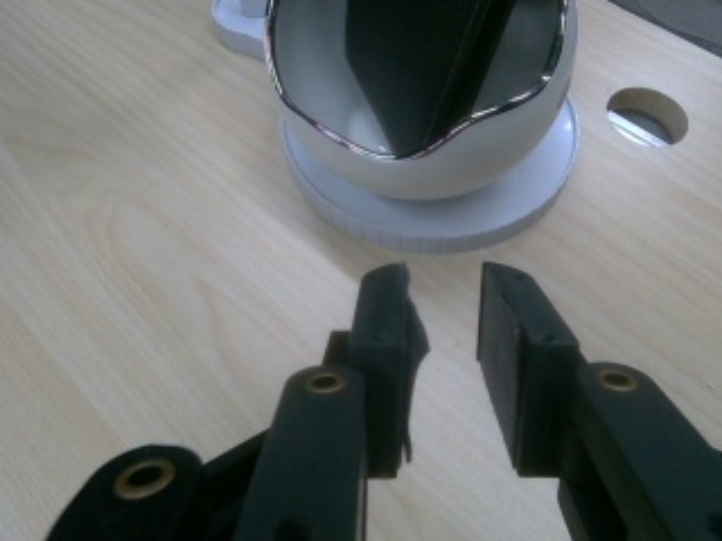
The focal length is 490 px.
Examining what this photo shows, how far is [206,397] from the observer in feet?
0.73

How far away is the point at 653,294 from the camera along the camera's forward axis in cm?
23.7

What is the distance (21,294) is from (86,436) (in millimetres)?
83

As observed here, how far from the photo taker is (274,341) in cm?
23.2

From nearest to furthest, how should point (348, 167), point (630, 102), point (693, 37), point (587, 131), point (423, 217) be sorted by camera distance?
1. point (348, 167)
2. point (423, 217)
3. point (587, 131)
4. point (630, 102)
5. point (693, 37)

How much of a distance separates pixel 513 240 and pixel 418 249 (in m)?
0.05

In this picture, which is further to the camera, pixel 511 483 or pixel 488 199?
pixel 488 199

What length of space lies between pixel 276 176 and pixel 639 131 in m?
0.23

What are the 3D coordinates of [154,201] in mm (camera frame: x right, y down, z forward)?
(-110, -37, 272)

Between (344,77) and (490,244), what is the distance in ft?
0.39

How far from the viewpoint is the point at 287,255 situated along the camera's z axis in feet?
0.83

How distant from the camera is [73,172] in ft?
0.93

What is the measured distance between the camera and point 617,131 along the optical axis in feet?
0.94

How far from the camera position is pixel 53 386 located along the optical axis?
0.745 feet

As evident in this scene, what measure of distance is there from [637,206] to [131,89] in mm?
308

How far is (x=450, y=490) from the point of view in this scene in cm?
20.0

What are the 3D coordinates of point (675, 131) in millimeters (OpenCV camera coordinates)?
(199, -88, 295)

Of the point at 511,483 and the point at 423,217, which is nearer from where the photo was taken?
the point at 511,483

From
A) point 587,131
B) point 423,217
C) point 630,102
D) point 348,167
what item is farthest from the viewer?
point 630,102

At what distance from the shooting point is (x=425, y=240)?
0.24 m

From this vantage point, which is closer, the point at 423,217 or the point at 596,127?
the point at 423,217

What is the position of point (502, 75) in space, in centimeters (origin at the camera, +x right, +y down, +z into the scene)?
(5.7, -7.8, 19.2)

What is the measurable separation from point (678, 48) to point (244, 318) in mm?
335
